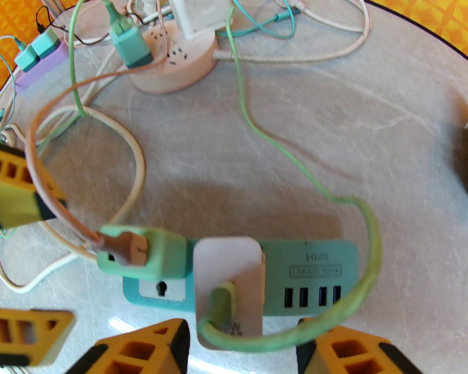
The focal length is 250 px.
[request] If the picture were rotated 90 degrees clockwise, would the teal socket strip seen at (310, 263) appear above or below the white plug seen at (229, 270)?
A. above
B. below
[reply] B. below
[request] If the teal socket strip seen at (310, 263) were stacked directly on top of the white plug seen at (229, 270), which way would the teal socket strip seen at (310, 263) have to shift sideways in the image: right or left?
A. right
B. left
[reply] B. left
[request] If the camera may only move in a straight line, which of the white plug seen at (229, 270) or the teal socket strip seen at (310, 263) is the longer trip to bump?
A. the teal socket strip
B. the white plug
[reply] A. the teal socket strip
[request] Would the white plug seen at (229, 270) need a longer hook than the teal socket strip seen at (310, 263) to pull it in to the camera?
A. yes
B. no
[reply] B. no
